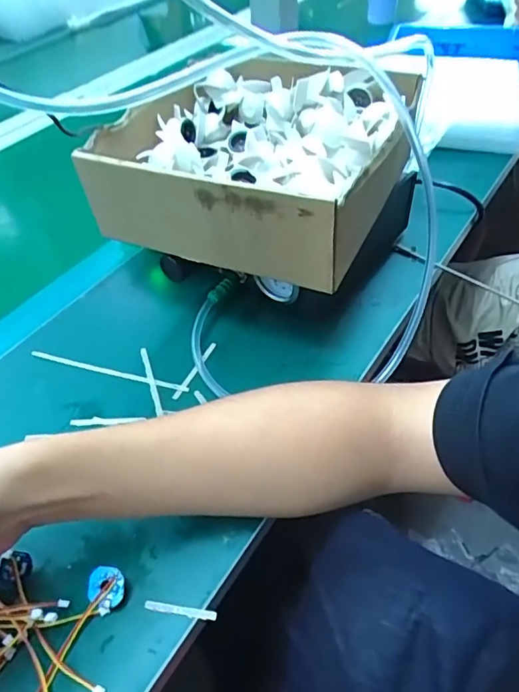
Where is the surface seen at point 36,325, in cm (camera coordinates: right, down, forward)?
(-17.9, -1.7, 41.3)

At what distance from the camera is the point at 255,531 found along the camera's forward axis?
296mm

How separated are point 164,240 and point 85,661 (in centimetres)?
25.5

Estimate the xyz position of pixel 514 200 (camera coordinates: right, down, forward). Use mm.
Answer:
(498, -284, 1007)

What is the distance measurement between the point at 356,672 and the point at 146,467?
0.870 ft

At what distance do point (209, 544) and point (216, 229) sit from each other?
193 millimetres

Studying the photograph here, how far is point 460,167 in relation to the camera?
53.8 cm

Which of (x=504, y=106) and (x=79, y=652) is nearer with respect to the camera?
(x=79, y=652)

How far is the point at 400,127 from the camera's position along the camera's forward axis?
0.313 m

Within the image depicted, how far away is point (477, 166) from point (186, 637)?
1.676 feet

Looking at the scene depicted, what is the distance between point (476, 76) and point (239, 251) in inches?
19.93

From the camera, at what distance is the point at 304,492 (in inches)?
10.98

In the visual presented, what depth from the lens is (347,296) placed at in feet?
1.382

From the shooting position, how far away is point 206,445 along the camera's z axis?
0.875 feet

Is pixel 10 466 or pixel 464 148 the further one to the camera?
pixel 464 148

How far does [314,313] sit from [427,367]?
423 millimetres

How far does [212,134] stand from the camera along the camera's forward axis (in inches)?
17.08

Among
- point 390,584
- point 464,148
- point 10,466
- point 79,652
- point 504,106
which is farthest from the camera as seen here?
point 504,106

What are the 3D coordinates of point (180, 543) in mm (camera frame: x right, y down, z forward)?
(-45, 114, 297)

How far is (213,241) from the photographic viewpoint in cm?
34.4

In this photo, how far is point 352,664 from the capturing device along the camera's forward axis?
392 mm

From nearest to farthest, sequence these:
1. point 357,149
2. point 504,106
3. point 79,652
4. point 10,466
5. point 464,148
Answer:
point 10,466, point 79,652, point 357,149, point 464,148, point 504,106

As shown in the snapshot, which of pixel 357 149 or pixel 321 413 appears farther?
pixel 357 149
